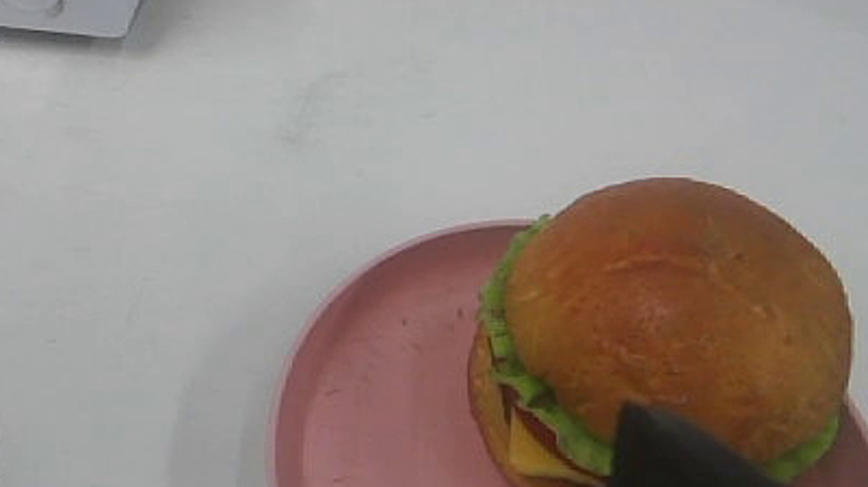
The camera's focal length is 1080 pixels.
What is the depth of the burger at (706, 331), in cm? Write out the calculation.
Physical size ≈ 12.2 cm
Endpoints: (471, 389), (847, 298)
Size in the image = √((847 − 471)² + (389 − 298)²) = 387 px
Depth = focal length × physical size ÷ size in the image = 1080 × 12.2 ÷ 387 = 34.0 cm
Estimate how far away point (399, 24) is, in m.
0.568
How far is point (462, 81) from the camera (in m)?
0.539
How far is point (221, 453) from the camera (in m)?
0.397
